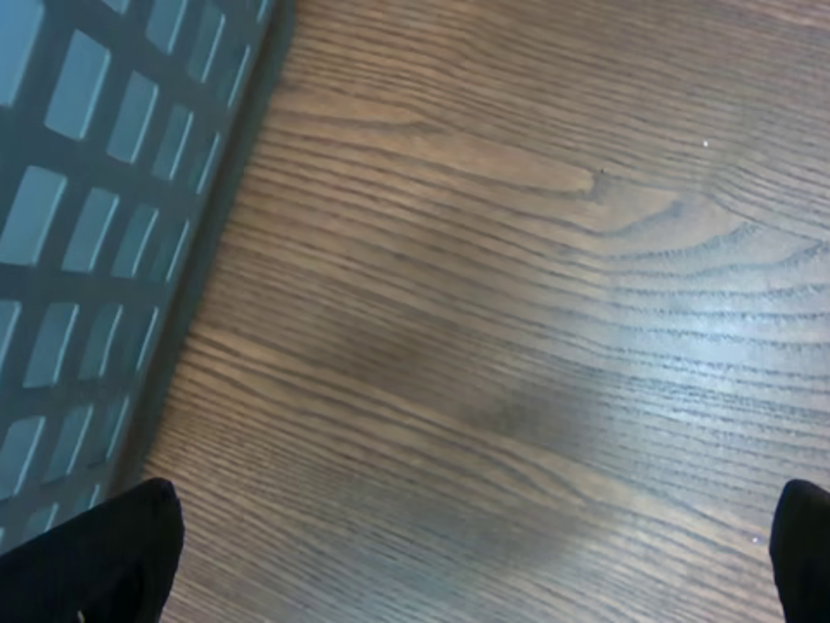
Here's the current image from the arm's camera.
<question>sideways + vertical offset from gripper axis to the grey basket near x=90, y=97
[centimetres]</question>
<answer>10.2 left and 5.8 up</answer>
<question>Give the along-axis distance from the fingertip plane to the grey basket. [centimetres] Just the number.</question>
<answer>9.1</answer>
